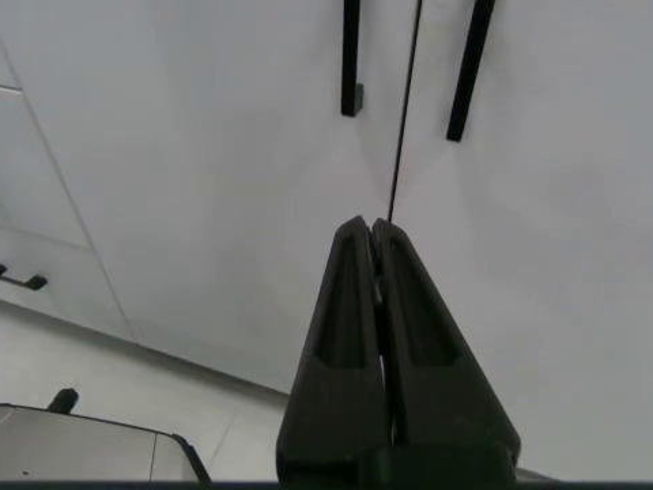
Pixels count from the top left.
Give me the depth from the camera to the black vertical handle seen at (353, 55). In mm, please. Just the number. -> 296
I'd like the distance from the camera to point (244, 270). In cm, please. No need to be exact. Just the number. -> 52
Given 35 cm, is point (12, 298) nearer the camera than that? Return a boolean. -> false
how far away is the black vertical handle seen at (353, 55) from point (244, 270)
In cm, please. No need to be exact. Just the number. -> 30
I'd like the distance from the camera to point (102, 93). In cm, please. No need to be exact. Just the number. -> 42
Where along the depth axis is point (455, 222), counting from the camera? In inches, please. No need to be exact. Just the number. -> 15
